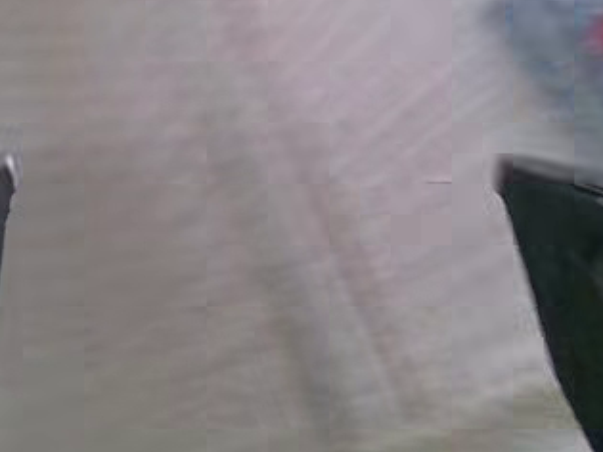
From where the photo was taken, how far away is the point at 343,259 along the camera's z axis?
349mm

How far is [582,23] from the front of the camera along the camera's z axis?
1.616 ft

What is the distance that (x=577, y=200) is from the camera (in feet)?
0.287

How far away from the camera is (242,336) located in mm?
308

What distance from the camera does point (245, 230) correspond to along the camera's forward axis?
0.329 metres

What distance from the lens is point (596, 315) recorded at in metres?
0.086

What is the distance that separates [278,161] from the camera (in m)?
0.352

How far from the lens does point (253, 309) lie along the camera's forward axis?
0.316 m
